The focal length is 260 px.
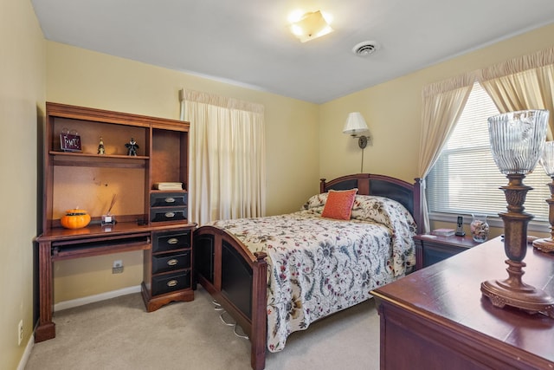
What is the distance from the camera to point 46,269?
2104 mm

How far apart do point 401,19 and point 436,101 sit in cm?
117

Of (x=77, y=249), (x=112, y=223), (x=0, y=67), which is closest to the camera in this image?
(x=0, y=67)

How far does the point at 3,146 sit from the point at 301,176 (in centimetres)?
351

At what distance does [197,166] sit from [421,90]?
9.50ft

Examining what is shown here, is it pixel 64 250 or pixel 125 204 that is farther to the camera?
pixel 125 204

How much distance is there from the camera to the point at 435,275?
1.02 m

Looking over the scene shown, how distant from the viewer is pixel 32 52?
2.09 m

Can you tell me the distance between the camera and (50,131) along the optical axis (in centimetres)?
245

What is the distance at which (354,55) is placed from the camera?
2.85 meters

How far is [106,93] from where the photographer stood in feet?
9.24

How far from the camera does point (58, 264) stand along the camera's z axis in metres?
2.59

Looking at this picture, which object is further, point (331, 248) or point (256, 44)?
point (256, 44)

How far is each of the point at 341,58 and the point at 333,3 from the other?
94 cm

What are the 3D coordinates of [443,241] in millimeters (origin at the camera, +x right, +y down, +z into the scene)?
(1585, 535, 2480)

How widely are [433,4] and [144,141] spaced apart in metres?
3.05

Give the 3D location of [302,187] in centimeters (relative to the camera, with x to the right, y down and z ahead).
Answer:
(43, 4, 441)

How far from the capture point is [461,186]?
287 cm

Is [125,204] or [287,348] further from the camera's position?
[125,204]

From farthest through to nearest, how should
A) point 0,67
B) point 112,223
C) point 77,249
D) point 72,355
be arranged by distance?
point 112,223, point 77,249, point 72,355, point 0,67

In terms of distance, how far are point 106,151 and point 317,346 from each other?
281cm

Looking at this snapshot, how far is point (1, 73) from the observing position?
1434 millimetres

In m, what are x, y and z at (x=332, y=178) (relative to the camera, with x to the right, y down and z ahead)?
(0.93, -0.11, 4.32)
